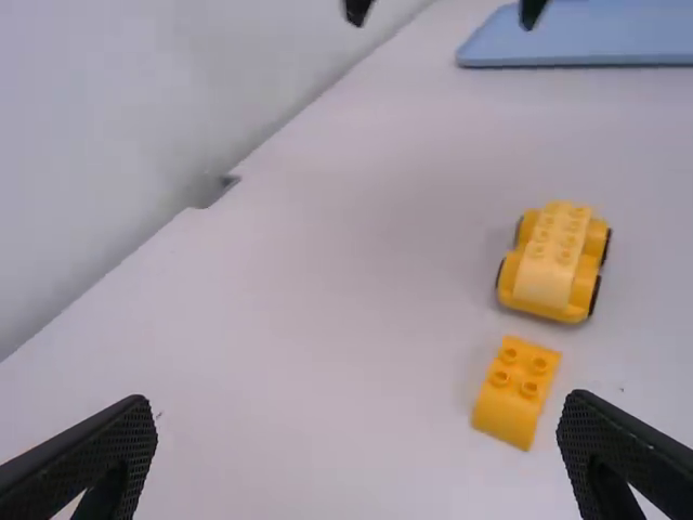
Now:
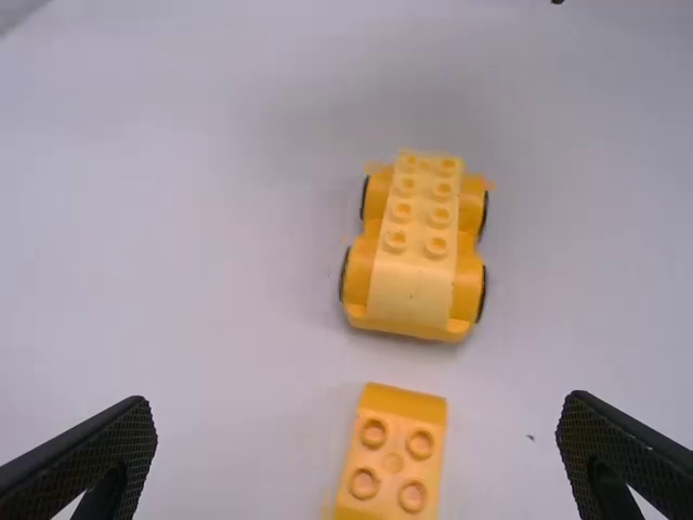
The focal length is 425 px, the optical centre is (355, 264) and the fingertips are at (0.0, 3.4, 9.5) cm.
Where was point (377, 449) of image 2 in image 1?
[511, 363]
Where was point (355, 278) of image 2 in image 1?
[507, 274]
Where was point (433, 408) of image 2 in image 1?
[551, 353]
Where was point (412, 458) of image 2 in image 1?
[532, 371]
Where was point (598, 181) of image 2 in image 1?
out of view
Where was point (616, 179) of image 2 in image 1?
out of view
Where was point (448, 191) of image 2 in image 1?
[577, 225]
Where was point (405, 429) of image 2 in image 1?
[530, 356]
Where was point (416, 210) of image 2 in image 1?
[552, 235]
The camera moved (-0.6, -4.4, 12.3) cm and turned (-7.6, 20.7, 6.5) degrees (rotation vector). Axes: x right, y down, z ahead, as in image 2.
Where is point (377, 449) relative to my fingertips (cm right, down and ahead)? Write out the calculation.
In image 1: (511, 363)
Lens distortion: small
With the camera's turn undone = (511, 363) rotated by (7.6, -20.7, -6.5) degrees = (356, 292)
Shift in y = 292 − 449 = -157 px
Pixels from centre = 292 − 264 = 28 px
Depth = (focal length × move down − pixels from centre × move ahead) ÷ shift = (425 × (-4.4) − 28 × 12.3) ÷ (-157) = (-1870 − 344.4) ÷ (-157) = -2214.4 ÷ (-157) = 14.1 cm
Right of the camera = (x − centre x) × depth ÷ focal length = (377 − 355) × 14.1 ÷ 425 = 0.7 cm
Down from the camera = (y − centre y) × depth ÷ focal length = (449 − 264) × 14.1 ÷ 425 = 6.1 cm
From the fingertips = (right, down, depth) − fingertips = (0.7, 6.1, 14.1) − (0.0, 3.4, 9.5) = (0.7, 2.7, 4.6) cm
Between the fingers? no
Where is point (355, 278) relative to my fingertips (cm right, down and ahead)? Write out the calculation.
In image 1: (507, 274)
Lens distortion: small
With the camera's turn undone = (507, 274) rotated by (7.6, -20.7, -6.5) degrees = (345, 210)
Shift in y = 210 − 278 = -68 px
Pixels from centre = 210 − 264 = -54 px
Depth = (focal length × move down − pixels from centre × move ahead) ÷ shift = (425 × (-4.4) − (-54) × 12.3) ÷ (-68) = (-1870 − (-664.2)) ÷ (-68) = -1205.8 ÷ (-68) = 17.7 cm
Right of the camera = (x − centre x) × depth ÷ focal length = (355 − 355) × 17.7 ÷ 425 = 0.0 cm
Down from the camera = (y − centre y) × depth ÷ focal length = (278 − 264) × 17.7 ÷ 425 = 0.6 cm
From the fingertips = (right, down, depth) − fingertips = (0.0, 0.6, 17.7) − (0.0, 3.4, 9.5) = (0.0, -2.8, 8.2) cm
Between the fingers? no
